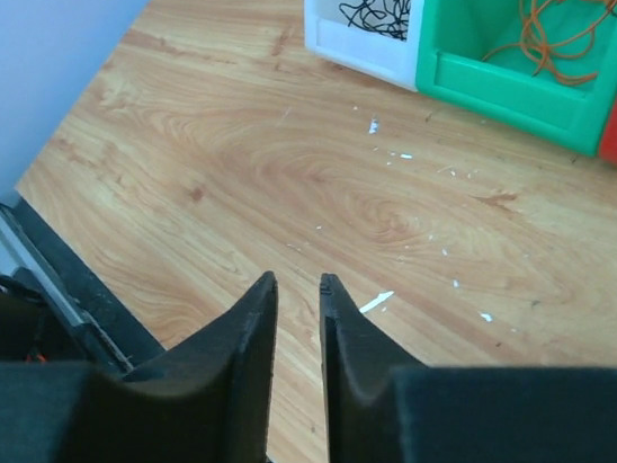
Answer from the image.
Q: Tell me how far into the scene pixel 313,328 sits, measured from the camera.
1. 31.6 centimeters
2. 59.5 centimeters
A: 1
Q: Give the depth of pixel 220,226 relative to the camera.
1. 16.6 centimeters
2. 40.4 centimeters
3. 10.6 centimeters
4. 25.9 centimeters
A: 2
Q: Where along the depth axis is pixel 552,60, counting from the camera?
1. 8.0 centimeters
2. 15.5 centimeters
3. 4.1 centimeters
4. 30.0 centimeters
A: 4
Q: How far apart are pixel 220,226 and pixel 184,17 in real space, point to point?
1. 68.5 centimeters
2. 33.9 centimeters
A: 2
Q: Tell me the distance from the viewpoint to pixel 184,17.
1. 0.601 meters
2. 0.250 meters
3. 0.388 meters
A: 1
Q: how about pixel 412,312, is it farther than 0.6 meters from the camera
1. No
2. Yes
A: 1
